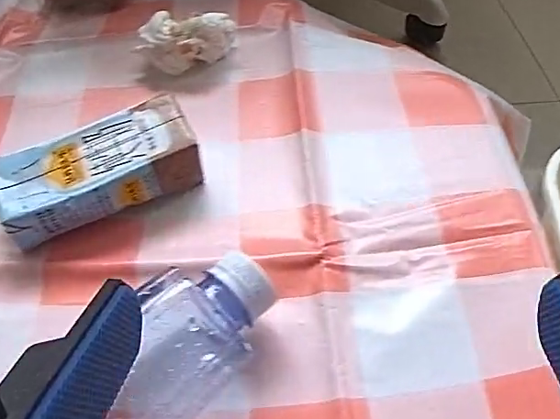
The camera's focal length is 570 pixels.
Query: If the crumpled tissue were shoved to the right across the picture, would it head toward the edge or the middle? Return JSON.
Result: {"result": "the middle"}
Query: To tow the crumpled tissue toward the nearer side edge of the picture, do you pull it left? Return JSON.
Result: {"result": "yes"}
